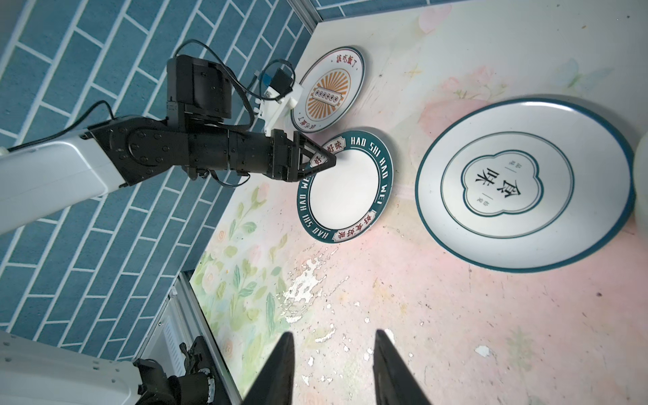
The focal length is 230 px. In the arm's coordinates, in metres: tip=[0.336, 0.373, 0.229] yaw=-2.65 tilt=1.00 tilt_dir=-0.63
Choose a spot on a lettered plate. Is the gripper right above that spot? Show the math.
Lettered plate: at (343, 197)
Going straight down, the gripper lands at: (434, 322)
Offset right in the image ≈ -0.111 m
Offset up in the image ≈ 0.173 m
Image right, in the arm's axes = (cos(yaw), sin(yaw)) = (cos(-2.65), sin(-2.65)) = (-0.882, -0.472)
Image up, in the arm's axes = (-sin(yaw), cos(yaw)) = (0.472, -0.882)
Move = offset right * image right + offset up * image up = -0.111 * (-0.882, -0.472) + 0.173 * (0.472, -0.882) = (0.180, -0.100) m
Target = tip + move = (0.336, 0.373) + (0.180, -0.100) = (0.516, 0.273) m
Length of the move = sqrt(0.180^2 + (-0.100)^2) = 0.206 m
Lined up (within 0.02 m)? 0.206 >= 0.02, so no
